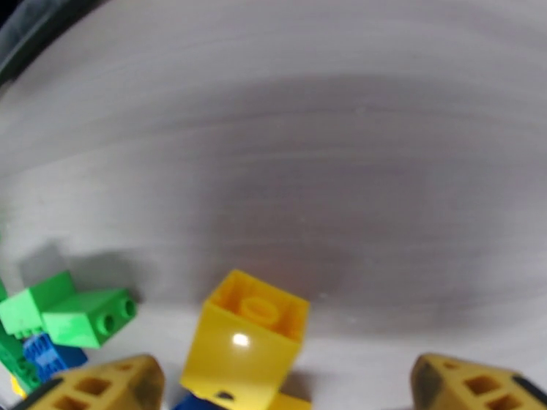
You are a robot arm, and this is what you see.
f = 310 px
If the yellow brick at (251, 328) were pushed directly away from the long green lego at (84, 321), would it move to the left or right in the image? Right.
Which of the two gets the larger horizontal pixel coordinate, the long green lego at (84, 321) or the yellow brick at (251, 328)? The yellow brick.
